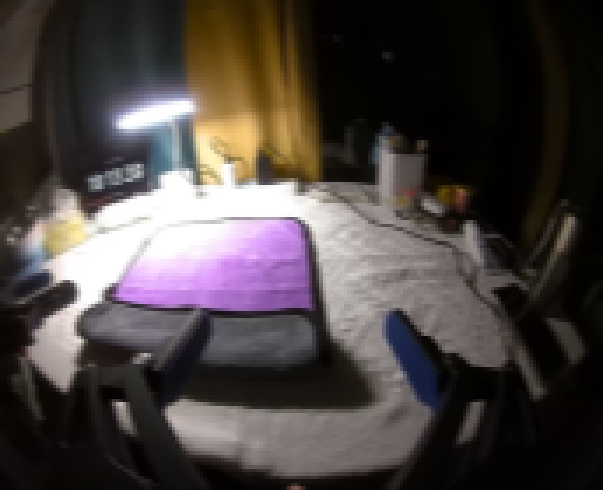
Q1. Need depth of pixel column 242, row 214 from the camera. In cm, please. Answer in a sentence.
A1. It's roughly 47 centimeters from the lens.

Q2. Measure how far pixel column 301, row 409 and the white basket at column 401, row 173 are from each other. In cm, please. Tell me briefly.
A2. 49 centimeters or so.

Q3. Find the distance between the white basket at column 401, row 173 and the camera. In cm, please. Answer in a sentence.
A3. The white basket at column 401, row 173 sits about 47 centimeters away.

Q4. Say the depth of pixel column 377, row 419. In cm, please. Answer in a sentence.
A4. I'd estimate 14 centimeters.

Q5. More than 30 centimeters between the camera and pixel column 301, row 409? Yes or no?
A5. No.

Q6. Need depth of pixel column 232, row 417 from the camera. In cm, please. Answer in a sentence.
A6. That's 15 centimeters.

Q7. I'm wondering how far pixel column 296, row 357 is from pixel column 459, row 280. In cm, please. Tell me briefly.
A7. 26 centimeters

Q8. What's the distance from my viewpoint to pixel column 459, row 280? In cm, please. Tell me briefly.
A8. Roughly 27 centimeters from the viewpoint.

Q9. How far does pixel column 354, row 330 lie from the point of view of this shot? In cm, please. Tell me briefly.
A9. Approximately 23 centimeters.

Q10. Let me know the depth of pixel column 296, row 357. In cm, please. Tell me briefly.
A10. Roughly 18 centimeters.

